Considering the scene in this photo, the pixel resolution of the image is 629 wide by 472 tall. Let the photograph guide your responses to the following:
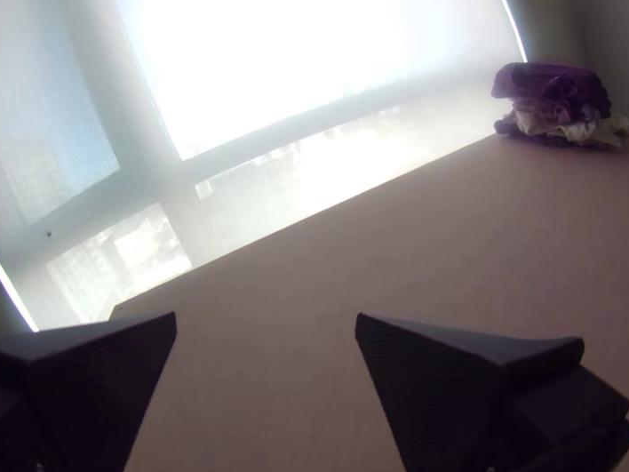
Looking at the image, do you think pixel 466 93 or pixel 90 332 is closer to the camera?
pixel 90 332

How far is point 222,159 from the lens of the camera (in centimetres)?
62.5

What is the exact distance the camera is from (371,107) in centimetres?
69.8

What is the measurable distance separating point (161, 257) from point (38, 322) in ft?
1.483

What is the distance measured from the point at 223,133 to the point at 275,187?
16.7 centimetres

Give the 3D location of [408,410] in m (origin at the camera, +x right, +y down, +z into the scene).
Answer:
(0.028, 0.048, 0.074)

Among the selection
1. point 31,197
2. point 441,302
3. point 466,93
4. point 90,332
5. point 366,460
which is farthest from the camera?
point 466,93

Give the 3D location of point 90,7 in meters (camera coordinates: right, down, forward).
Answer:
(-0.482, -0.544, 0.411)

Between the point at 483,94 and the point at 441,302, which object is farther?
the point at 483,94

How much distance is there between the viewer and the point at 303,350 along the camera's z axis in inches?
9.93

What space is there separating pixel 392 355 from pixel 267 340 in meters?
0.212

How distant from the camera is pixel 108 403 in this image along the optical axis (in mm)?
55

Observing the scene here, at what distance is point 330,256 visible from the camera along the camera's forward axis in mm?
386

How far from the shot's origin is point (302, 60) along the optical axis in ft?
2.014

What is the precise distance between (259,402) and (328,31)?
2.404 feet

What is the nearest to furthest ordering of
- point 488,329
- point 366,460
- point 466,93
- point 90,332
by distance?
point 90,332
point 366,460
point 488,329
point 466,93

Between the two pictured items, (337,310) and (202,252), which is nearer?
(337,310)

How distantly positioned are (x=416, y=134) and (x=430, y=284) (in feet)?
1.945

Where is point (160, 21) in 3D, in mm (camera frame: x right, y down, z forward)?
(-312, -477, 486)

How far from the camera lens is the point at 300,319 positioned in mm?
293

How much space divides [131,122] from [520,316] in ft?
2.349

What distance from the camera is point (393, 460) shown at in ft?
0.467

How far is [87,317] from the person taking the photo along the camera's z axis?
61.7 cm
